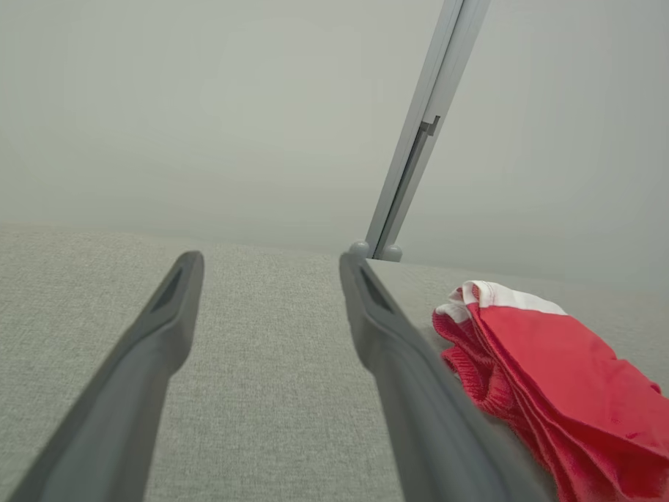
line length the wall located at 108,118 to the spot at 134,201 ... 6.1 inches
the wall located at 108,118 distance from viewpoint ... 21.8 inches
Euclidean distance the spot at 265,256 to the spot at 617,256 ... 33.1 inches
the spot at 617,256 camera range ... 34.1 inches
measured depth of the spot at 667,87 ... 26.6 inches
